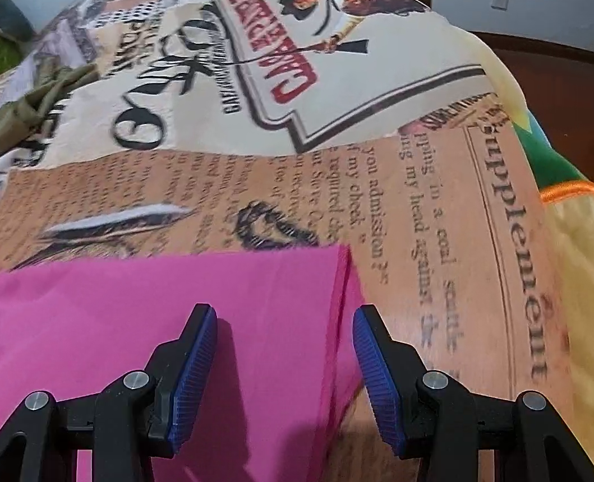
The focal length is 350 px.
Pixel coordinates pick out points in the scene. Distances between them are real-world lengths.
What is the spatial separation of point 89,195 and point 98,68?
30.5 centimetres

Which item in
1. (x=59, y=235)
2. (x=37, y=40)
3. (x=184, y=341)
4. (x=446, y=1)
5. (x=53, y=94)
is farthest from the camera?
(x=446, y=1)

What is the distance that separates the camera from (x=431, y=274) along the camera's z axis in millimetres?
152

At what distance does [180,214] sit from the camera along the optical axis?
0.193 metres

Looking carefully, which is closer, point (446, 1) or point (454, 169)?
point (454, 169)

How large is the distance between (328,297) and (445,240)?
6.7cm

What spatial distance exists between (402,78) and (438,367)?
185mm

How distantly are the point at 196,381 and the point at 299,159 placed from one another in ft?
0.519

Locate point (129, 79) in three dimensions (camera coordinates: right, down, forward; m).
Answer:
(-0.164, -0.160, 0.288)

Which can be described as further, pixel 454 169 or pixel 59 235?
pixel 59 235

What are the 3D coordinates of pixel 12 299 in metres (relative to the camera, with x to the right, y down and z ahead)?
(-0.155, 0.034, 0.141)

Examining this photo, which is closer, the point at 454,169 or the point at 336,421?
the point at 336,421

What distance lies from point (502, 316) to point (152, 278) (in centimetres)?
15.6

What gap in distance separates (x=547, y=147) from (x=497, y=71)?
7.4 centimetres

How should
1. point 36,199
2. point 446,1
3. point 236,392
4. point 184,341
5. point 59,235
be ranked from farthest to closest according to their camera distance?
point 446,1, point 36,199, point 59,235, point 236,392, point 184,341

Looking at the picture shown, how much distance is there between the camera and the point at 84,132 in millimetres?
252

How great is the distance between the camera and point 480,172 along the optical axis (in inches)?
6.58

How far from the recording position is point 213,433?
107 mm

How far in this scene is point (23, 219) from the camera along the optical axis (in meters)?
0.215

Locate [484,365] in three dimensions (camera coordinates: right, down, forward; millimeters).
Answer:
(79, 53, 124)

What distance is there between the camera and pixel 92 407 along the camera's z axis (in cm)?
6.7

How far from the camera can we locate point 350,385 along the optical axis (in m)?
0.127

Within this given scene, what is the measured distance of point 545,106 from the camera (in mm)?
1029
